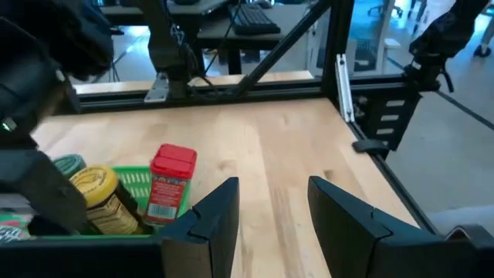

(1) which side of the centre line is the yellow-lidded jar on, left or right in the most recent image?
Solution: left
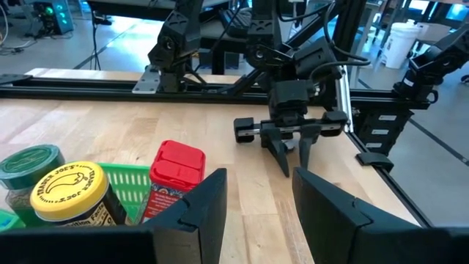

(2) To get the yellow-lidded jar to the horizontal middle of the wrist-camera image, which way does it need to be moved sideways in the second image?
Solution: right
